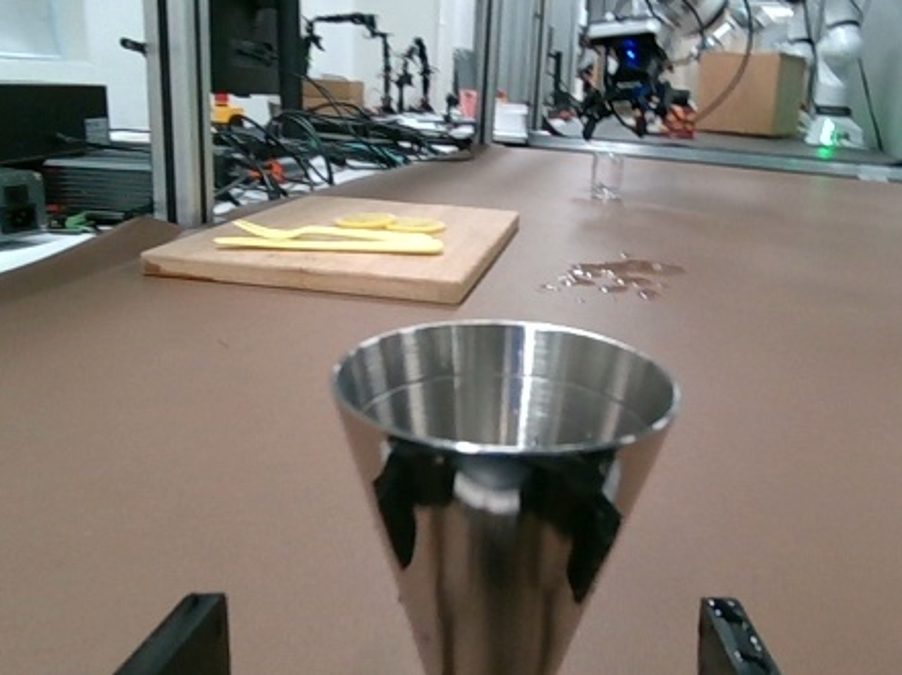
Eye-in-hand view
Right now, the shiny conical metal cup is 63mm from the gripper tips.
